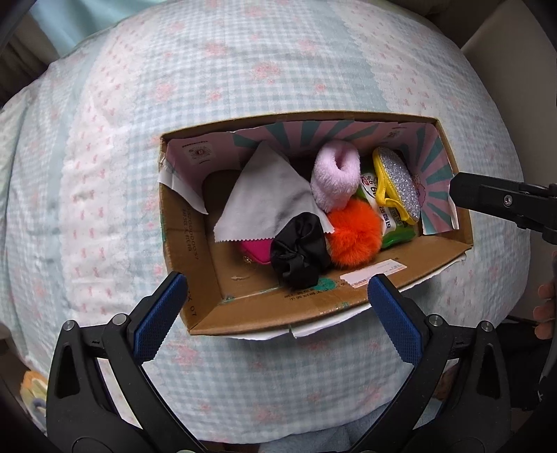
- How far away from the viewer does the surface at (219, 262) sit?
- About 24.4 cm.
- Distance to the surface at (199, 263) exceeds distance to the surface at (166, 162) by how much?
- The gap is 3.5 cm.
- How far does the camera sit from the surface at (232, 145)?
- Estimated at 20.1 cm.
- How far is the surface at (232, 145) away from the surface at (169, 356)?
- Roughly 29.1 cm.
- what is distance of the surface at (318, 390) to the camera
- About 22.9 cm from the camera.
